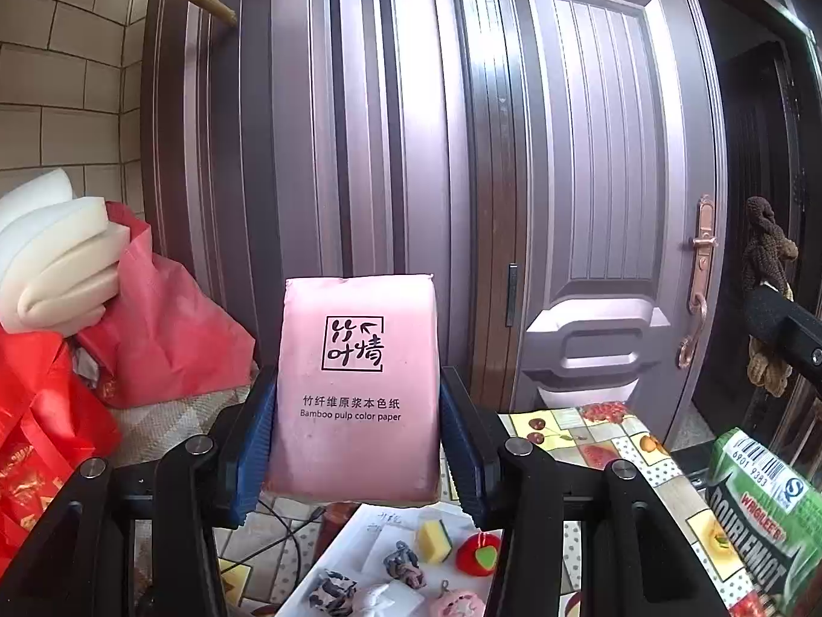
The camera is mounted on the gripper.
1. If the yellow sponge were put where the pink tissue pack is and the pink tissue pack where the yellow sponge is, would the pink tissue pack be moving away from the camera?
yes
2. Does a band rising from the image's bottom edge touch the pink tissue pack before it touches the red plush apple?
no
